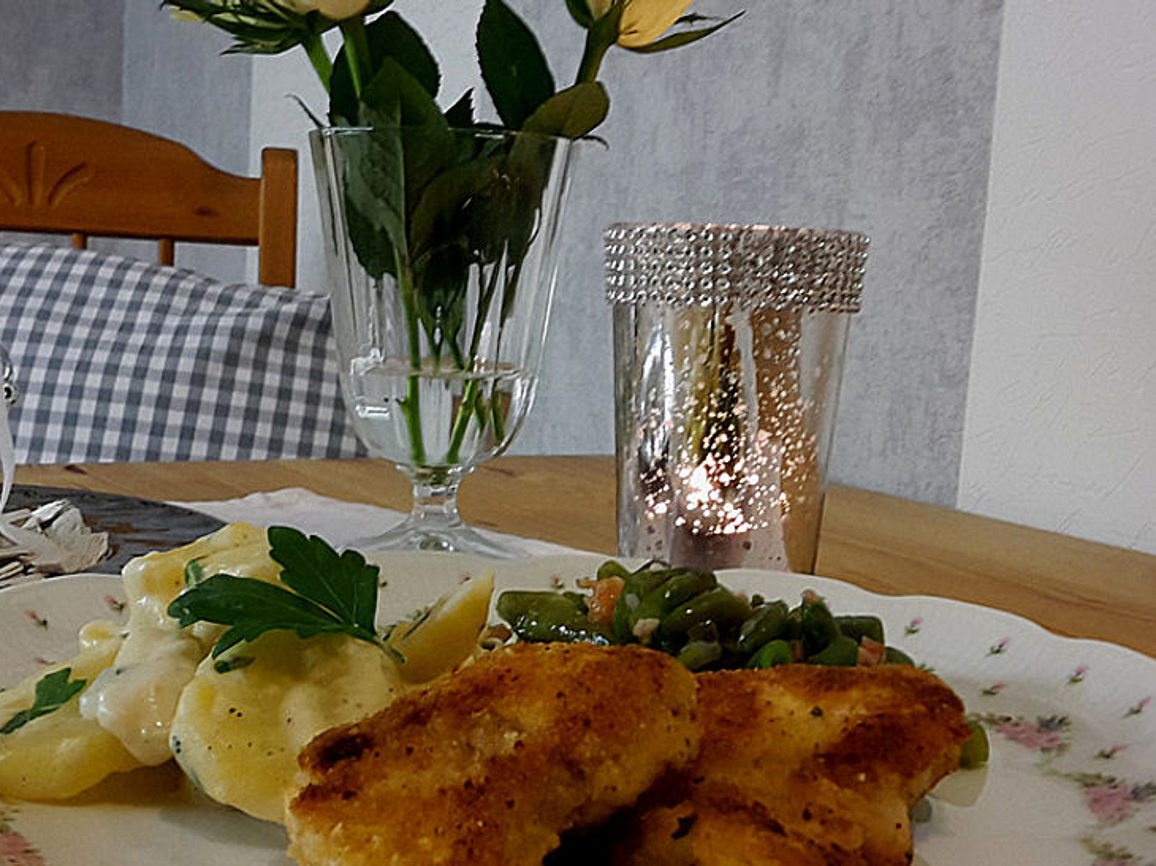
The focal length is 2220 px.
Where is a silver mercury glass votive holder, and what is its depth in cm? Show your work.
Position in the image: (726, 385)
Edges: (713, 565), (738, 227)
Size in the image = sqrt((738 - 713)^2 + (565 - 227)^2) = 339 px
True size ≈ 11.7 cm
Depth = focal length * true size / size in the image = 2220 * 11.7 / 339 = 76.6 cm
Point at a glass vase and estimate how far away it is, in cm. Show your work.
Position in the image: (441, 301)
Edges: (437, 548), (441, 127)
Size in the image = sqrt((441 - 437)^2 + (548 - 127)^2) = 421 px
True size ≈ 14.4 cm
Depth = focal length * true size / size in the image = 2220 * 14.4 / 421 = 75.9 cm
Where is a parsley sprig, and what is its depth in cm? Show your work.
Position in the image: (292, 600)
Edges: (167, 610), (376, 584)
Size in the image = sqrt((376 - 167)^2 + (610 - 584)^2) = 211 px
True size ≈ 5.0 cm
Depth = focal length * true size / size in the image = 2220 * 5.0 / 211 = 52.6 cm
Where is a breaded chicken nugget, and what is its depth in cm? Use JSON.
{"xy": [483, 781], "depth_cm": 46.4}
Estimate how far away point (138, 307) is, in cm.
151.1
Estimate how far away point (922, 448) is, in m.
1.103
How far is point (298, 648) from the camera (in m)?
0.527
